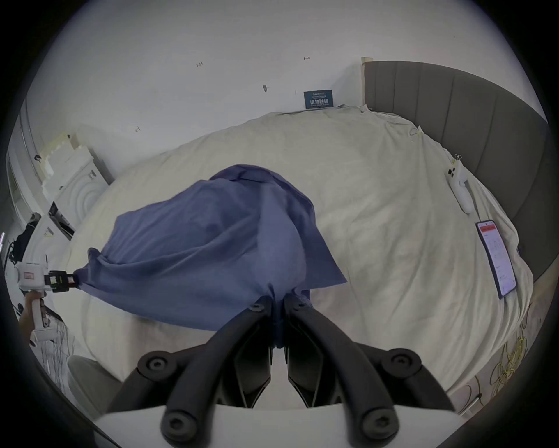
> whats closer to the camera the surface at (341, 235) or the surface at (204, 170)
The surface at (341, 235).
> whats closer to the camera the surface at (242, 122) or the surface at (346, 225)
The surface at (346, 225).
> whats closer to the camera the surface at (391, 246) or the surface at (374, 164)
The surface at (391, 246).
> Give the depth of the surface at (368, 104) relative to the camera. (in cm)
67.2 cm.
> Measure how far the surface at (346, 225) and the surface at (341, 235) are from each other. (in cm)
2.1 cm.
